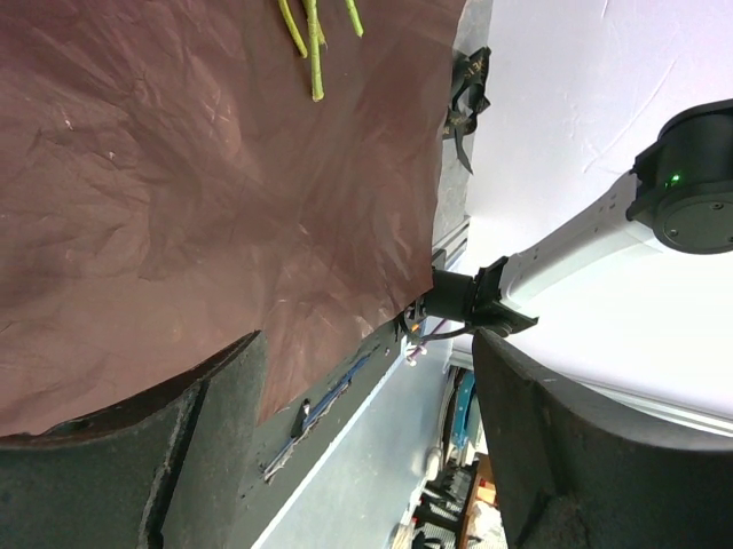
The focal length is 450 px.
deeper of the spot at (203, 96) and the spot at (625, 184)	spot at (625, 184)
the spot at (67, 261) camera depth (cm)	15.3
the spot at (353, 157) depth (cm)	34.0
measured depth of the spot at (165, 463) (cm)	7.5
